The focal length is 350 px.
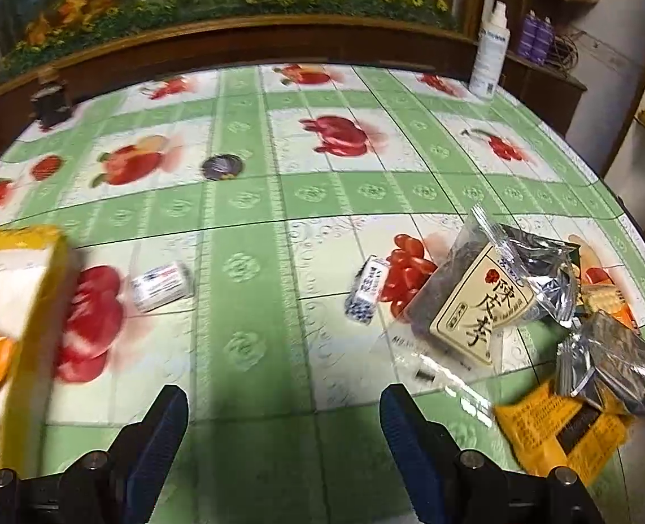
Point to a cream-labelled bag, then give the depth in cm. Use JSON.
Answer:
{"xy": [469, 306], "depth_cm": 16.2}

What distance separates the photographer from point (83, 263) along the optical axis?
0.207 meters

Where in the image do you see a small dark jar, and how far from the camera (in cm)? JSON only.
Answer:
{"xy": [49, 100], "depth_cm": 34.5}

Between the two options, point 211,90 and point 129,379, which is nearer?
point 129,379

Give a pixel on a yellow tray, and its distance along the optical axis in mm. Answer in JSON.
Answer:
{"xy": [39, 289], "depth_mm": 146}

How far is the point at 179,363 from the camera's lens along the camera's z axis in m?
0.169

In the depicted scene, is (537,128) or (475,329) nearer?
(475,329)

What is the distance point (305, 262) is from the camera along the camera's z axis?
0.221 meters

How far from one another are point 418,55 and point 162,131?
1127 millimetres

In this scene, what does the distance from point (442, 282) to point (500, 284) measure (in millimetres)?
32

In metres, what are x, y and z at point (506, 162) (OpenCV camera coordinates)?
(0.209, -0.116, 0.345)

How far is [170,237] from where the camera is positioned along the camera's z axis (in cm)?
22.9

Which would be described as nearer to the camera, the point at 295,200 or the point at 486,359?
the point at 486,359

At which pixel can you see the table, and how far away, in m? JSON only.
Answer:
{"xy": [255, 335], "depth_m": 0.185}

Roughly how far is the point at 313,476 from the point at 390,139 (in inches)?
12.33

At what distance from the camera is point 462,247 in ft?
0.618

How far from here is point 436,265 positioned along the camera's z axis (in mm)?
230

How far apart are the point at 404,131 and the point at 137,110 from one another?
330 mm

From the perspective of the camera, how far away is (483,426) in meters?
0.158

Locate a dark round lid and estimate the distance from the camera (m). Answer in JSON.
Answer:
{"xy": [220, 166], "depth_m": 0.284}

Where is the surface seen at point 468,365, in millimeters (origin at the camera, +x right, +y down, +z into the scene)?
(85, 56, 181)

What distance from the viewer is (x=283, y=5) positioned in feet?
3.034
